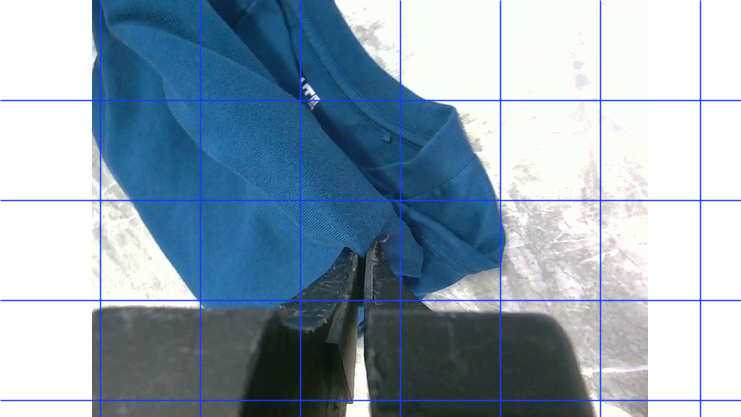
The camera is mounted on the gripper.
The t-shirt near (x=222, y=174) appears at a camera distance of 22.9 centimeters.
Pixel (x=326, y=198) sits 13.6 centimeters from the camera.
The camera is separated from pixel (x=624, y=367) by 18.0 centimeters.
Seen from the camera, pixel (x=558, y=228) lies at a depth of 17.8 centimeters.
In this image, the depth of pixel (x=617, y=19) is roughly 15.4 centimeters.
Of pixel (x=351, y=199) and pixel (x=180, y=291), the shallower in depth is pixel (x=351, y=199).
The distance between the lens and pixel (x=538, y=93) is 17.0 centimeters.
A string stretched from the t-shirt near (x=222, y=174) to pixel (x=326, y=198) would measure 12.6 centimeters.
